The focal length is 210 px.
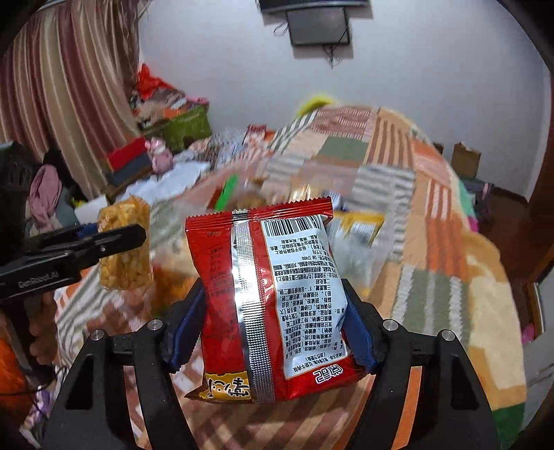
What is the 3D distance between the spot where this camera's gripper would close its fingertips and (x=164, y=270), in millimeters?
145

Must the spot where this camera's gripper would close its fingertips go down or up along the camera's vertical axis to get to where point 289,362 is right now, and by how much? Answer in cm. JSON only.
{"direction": "down", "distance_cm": 1.7}

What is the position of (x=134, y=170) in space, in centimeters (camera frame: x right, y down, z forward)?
(-78.9, -34.8, 102.8)

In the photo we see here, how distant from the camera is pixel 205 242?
0.109 metres

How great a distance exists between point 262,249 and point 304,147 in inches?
18.53

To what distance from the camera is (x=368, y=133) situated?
49.4 centimetres

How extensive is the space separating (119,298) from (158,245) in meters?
0.116

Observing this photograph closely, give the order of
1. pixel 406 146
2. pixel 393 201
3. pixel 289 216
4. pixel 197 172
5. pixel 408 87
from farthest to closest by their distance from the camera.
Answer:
1. pixel 408 87
2. pixel 197 172
3. pixel 406 146
4. pixel 393 201
5. pixel 289 216

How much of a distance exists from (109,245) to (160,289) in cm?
9.8

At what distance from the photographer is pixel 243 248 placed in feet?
0.328

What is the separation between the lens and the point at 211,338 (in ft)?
0.263

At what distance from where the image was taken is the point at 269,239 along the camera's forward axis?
4.04 inches

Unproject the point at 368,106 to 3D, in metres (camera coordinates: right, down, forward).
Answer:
(0.338, -0.429, 0.596)

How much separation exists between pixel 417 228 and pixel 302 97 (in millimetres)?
1474

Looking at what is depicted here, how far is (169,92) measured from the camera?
1.587 metres

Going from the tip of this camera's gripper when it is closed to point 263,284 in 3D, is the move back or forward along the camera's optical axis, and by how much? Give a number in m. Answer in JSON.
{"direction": "back", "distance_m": 0.041}

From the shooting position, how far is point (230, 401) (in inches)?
2.64

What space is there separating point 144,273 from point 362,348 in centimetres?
17.0

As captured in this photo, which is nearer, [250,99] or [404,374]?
[404,374]

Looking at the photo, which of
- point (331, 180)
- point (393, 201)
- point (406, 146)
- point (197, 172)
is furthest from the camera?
point (197, 172)

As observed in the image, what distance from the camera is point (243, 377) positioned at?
7.1 centimetres

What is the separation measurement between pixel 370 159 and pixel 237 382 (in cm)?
49.1

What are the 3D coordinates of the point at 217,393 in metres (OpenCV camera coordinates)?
(-0.022, 0.068, 0.068)

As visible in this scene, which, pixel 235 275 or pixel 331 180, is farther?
pixel 331 180

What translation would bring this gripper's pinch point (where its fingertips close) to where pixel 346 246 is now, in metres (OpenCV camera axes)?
(0.074, -0.020, 0.075)

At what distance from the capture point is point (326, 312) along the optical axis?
0.085 meters

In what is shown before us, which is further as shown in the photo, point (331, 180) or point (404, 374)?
point (331, 180)
